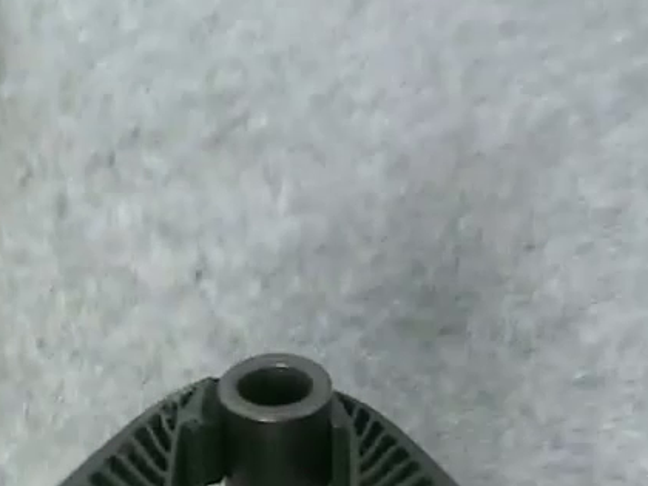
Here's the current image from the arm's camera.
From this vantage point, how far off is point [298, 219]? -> Around 31.5 centimeters
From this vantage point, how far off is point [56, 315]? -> Around 29.4 centimeters
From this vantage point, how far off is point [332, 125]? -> Around 33.6 centimeters
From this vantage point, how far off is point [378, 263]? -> Around 30.7 centimeters
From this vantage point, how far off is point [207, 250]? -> Around 30.8 centimeters
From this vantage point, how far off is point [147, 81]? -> Around 34.5 centimeters
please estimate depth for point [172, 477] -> Around 10.4 centimeters
